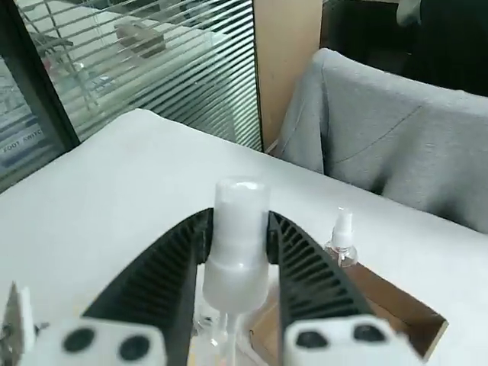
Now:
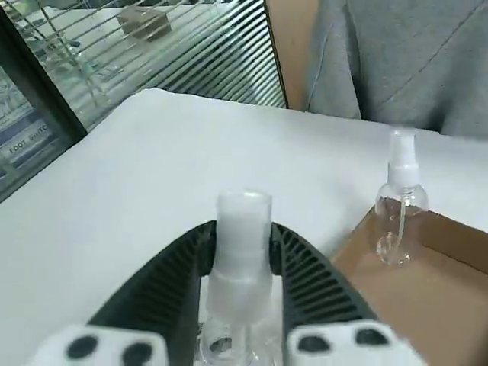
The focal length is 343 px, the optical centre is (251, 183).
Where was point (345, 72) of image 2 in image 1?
[316, 132]
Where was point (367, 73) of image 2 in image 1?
[332, 136]
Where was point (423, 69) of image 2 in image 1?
[375, 144]
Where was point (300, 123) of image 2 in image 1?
[272, 164]
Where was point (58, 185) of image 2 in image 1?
[46, 188]
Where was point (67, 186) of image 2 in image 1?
[55, 190]
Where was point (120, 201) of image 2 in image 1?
[105, 212]
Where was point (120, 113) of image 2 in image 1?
[110, 125]
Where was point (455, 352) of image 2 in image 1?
out of view
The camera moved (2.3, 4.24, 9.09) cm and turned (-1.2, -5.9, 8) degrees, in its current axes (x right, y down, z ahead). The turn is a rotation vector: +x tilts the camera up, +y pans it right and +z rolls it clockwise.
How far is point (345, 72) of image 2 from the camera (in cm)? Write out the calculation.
In image 1: (316, 132)
Lens distortion: small
With the camera's turn undone = (316, 132) rotated by (1.2, 5.9, -8) degrees = (345, 112)
Disparity in y = 112 − 72 = 40 px
Pixels from centre = 112 − 183 = -71 px
Depth = (focal length × move down − pixels from centre × move ahead) / disparity = (343 × 4.24 − (-71) × 9.09) / 40 = (1454.32 − (-645.39)) / 40 = 2099.71 / 40 = 52.5 cm
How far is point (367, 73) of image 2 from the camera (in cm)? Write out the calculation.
In image 1: (332, 136)
Lens distortion: small
With the camera's turn undone = (332, 136) rotated by (1.2, 5.9, -8) degrees = (362, 113)
Disparity in y = 113 − 73 = 40 px
Pixels from centre = 113 − 183 = -70 px
Depth = (focal length × move down − pixels from centre × move ahead) / disparity = (343 × 4.24 − (-70) × 9.09) / 40 = (1454.32 − (-636.3)) / 40 = 2090.62 / 40 = 52.3 cm
